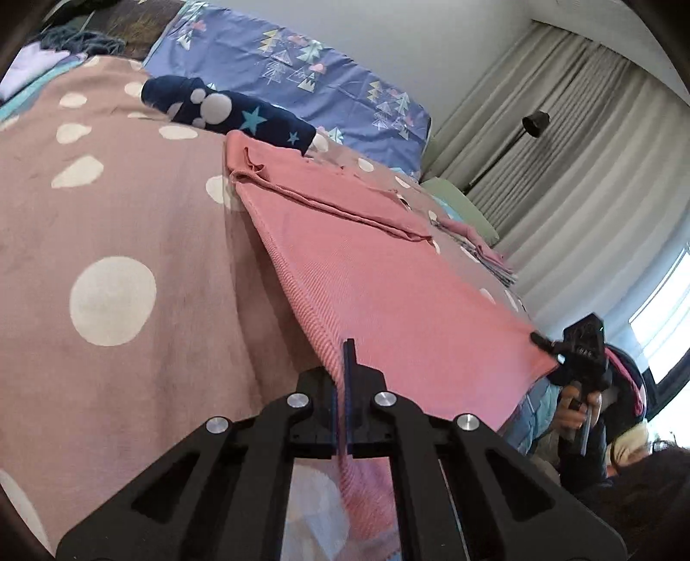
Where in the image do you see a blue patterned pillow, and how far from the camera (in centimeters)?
[311, 74], 90.2 centimeters

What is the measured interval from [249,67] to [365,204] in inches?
35.55

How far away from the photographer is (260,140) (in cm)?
45.1

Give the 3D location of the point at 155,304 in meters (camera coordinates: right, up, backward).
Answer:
(-0.126, -0.017, -0.144)

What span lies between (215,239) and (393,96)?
1374mm

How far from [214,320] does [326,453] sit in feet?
0.432

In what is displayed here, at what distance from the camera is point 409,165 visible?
1.310 meters

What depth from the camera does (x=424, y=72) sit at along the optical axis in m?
1.204

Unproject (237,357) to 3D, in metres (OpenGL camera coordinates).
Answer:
(-0.069, -0.052, -0.157)

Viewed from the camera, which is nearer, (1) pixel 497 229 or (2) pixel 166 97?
(2) pixel 166 97

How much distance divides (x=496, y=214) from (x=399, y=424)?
4.888ft

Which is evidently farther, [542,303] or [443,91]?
[443,91]

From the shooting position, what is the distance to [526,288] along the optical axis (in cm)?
111.1

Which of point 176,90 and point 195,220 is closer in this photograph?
point 195,220

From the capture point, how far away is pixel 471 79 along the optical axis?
1.294 m

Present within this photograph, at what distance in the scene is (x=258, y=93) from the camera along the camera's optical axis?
0.843m

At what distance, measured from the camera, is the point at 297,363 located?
0.181 meters

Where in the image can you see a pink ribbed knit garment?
(380,276)

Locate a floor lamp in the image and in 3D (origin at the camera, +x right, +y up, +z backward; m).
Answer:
(535, 123), at (0.954, 0.767, -0.871)

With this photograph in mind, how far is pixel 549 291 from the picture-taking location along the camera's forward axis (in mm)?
1006
